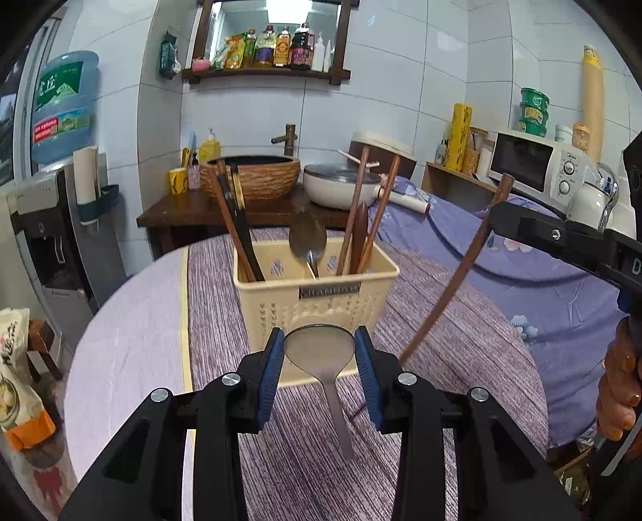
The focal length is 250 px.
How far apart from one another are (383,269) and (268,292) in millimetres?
116

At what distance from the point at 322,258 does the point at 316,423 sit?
180mm

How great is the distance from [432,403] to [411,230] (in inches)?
30.72

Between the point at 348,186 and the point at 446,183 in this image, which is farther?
the point at 446,183

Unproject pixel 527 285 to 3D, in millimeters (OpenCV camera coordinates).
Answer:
(602, 48, 528)

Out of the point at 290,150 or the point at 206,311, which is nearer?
the point at 206,311

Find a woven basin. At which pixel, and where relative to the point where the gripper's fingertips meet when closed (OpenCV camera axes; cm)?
(257, 176), offset (-19.8, -32.5, 58.3)

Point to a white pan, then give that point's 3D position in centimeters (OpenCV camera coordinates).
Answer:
(341,188), at (6.6, -25.7, 75.1)

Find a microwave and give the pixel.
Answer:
[534, 164]

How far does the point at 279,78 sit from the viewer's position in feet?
2.833

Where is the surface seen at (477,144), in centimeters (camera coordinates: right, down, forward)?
(75.8, -60.2, 89.8)

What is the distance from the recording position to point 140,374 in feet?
0.760

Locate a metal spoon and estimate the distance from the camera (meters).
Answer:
(308,240), 0.237 meters

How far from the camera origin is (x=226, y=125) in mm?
946

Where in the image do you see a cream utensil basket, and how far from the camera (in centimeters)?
[281,309], 19.5 centimeters

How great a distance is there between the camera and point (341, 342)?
4.81 inches

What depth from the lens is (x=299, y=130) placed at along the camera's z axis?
1.018 m

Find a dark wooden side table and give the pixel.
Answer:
(181, 212)

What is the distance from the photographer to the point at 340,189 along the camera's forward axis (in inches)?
29.67

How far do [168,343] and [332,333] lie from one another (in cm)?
28.0

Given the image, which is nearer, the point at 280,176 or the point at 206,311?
the point at 206,311

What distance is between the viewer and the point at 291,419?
229mm

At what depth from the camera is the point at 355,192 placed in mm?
248
